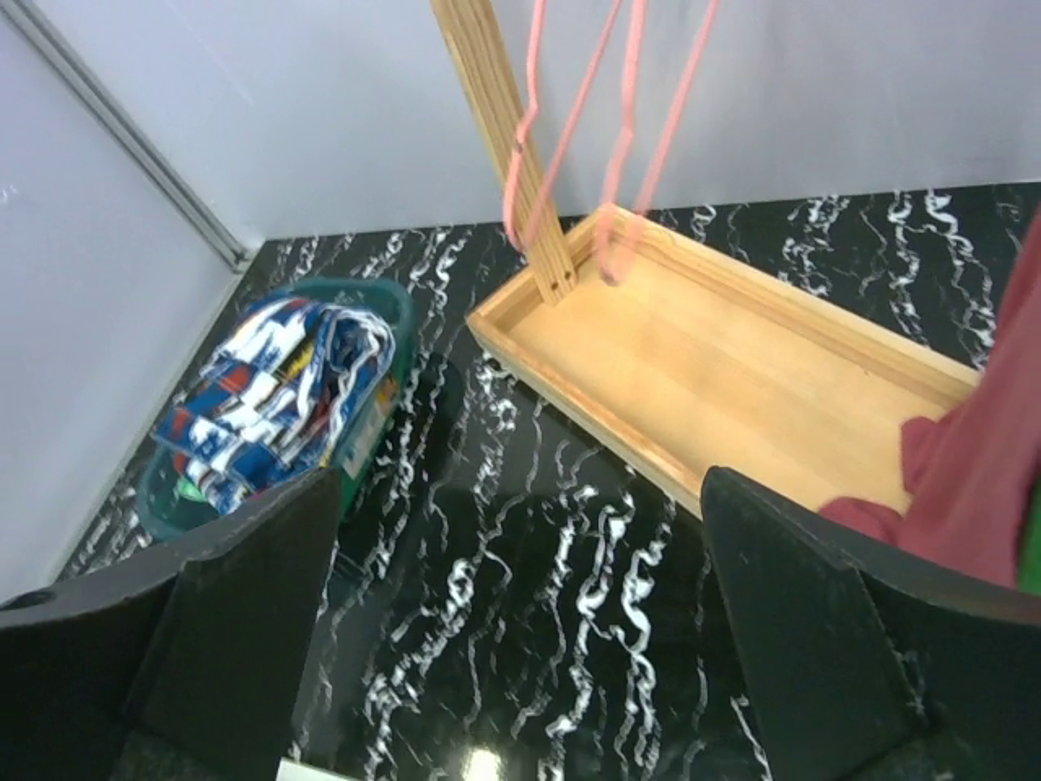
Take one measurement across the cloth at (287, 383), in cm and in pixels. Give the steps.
Physical size ≈ 25.8 cm
Opposite edges: (202, 494), (347, 306)
Size in pixels = √((347 - 202)² + (494 - 306)²) = 237 px
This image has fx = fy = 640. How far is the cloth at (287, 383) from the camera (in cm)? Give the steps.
Depth = focal length · physical size / size in pixels = 640 · 25.8 / 237 = 69.7 cm
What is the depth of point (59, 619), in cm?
6.3
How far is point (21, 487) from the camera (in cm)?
81.8
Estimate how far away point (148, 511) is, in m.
0.680
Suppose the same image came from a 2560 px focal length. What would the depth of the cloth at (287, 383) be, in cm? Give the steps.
Depth = focal length · physical size / size in pixels = 2560 · 25.8 / 237 = 278.7 cm
